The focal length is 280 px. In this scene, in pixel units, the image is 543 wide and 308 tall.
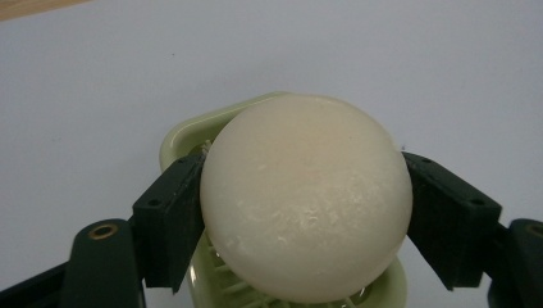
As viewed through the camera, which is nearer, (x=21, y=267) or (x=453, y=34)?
(x=21, y=267)

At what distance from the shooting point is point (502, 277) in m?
0.06

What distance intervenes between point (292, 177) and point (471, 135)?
16.1cm

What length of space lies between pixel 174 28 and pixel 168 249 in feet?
0.68

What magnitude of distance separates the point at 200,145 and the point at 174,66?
8.8 cm

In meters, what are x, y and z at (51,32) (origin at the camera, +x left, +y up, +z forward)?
(0.178, 0.098, 0.223)

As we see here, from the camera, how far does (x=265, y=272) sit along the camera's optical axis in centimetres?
6.9

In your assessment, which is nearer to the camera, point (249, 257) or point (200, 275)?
point (249, 257)

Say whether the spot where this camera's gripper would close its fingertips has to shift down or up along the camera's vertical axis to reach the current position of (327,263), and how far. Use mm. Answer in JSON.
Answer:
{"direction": "down", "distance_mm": 20}

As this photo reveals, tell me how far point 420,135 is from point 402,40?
3.33 inches

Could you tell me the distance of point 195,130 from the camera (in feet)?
0.48

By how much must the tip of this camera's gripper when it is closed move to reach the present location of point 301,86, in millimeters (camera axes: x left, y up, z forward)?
(-12, 55, 83)

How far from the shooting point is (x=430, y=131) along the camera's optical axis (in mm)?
179

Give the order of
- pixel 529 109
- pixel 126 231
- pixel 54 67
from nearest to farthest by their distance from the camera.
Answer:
pixel 126 231
pixel 529 109
pixel 54 67

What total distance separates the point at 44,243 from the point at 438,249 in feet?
0.62

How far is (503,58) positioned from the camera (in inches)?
8.10

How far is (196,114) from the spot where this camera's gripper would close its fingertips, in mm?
101

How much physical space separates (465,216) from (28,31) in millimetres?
312

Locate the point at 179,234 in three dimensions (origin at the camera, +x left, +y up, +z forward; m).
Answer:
(0.024, -0.021, 0.074)

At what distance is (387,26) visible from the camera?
0.22 meters

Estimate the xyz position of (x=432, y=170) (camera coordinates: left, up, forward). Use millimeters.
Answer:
(-49, -5, 84)

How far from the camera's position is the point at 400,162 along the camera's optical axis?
0.276 feet

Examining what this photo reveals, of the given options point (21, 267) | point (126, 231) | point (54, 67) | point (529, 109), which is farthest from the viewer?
point (54, 67)

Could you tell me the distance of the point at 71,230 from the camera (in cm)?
15.5

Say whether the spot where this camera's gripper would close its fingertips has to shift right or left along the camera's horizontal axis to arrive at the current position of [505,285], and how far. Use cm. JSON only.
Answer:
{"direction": "right", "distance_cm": 4.4}

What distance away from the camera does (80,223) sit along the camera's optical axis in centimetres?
15.7

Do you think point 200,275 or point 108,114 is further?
point 108,114
